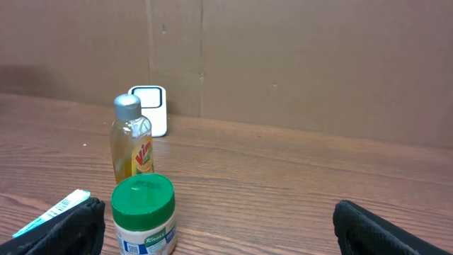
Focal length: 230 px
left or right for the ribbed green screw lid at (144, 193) left
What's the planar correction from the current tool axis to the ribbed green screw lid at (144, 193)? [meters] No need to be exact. left 0.09 m and down 0.10 m
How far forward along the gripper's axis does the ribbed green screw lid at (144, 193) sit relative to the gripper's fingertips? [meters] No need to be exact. 0.12 m
